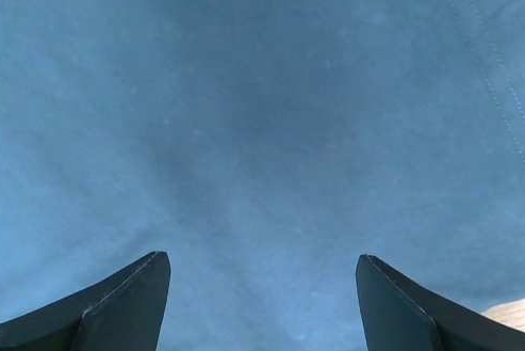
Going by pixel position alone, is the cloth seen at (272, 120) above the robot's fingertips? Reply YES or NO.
YES
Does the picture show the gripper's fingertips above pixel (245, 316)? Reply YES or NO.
YES
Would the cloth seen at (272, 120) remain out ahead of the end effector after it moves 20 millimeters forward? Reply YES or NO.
YES
